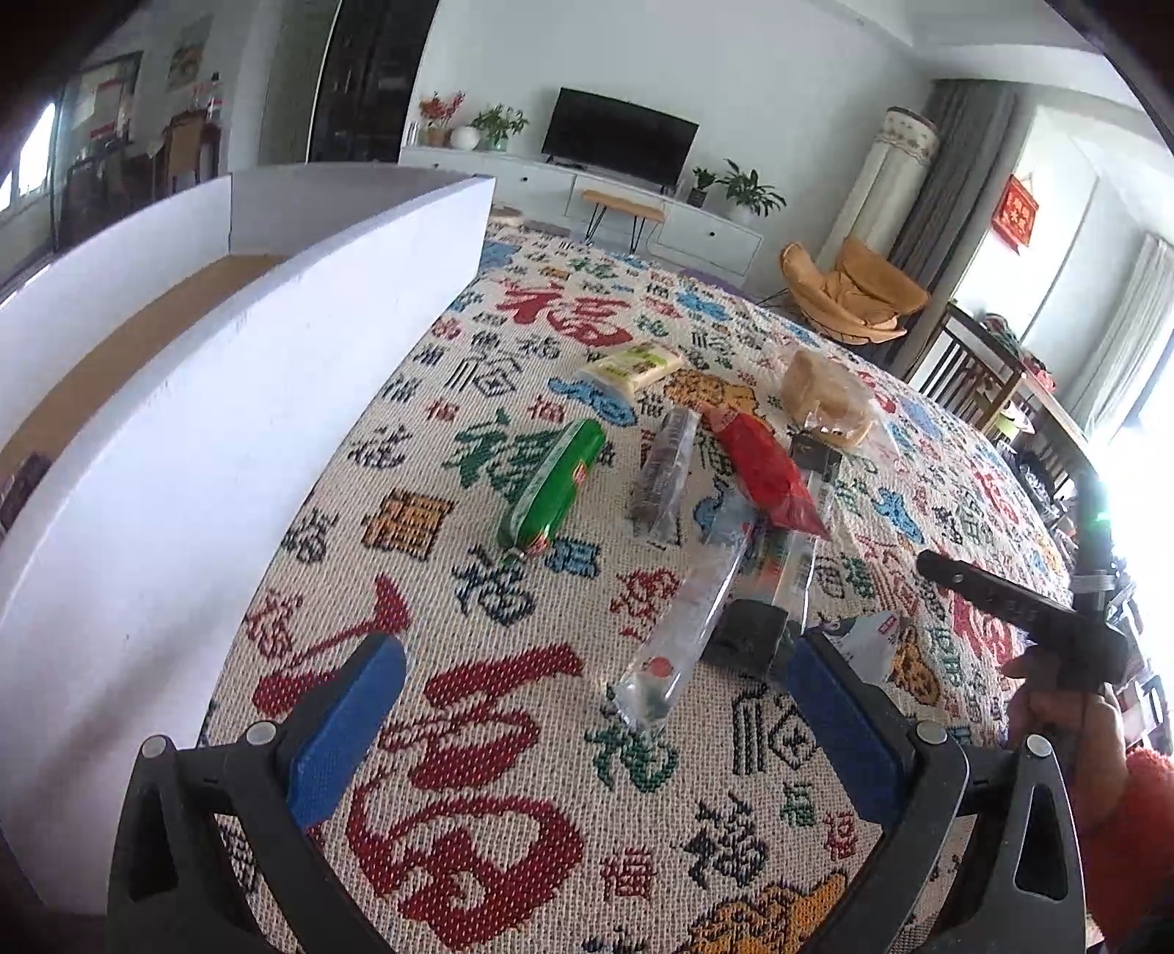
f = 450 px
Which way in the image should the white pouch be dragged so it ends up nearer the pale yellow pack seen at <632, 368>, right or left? left
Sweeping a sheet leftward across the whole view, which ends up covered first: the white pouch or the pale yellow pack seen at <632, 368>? the white pouch
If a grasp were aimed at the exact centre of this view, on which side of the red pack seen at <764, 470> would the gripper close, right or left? left
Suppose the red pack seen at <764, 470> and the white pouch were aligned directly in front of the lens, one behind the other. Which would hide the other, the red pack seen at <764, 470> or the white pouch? the white pouch
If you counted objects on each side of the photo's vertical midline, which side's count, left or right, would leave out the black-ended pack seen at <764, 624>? left
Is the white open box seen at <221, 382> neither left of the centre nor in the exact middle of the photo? no
